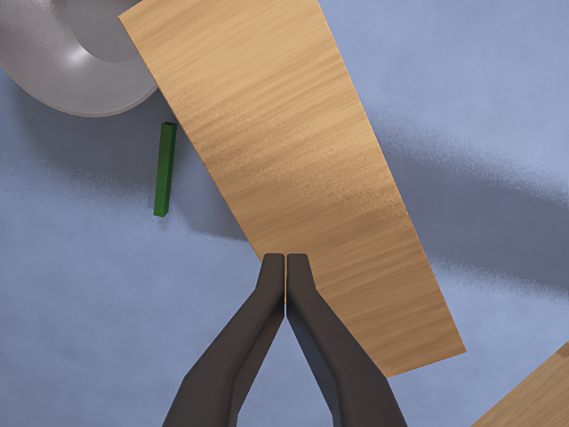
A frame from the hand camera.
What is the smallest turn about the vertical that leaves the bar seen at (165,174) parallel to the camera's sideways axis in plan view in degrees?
78°.
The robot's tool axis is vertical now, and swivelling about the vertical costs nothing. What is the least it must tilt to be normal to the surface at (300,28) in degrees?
0°.
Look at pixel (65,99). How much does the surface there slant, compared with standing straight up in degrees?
23°.
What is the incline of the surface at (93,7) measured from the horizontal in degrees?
0°.
